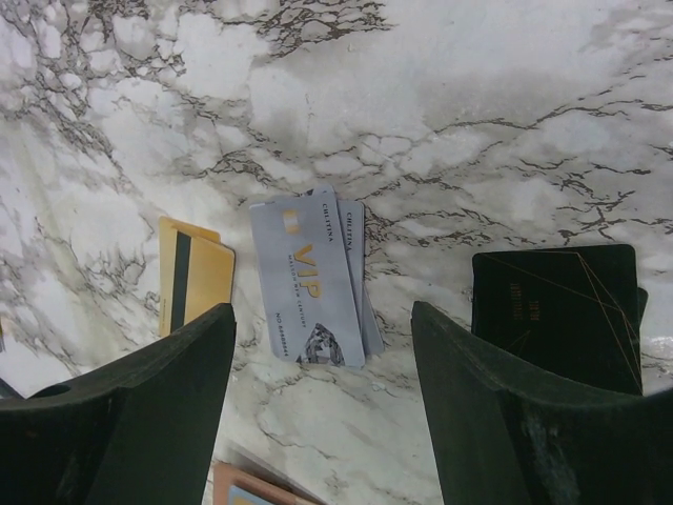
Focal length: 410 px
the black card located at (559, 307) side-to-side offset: Right by 9 cm
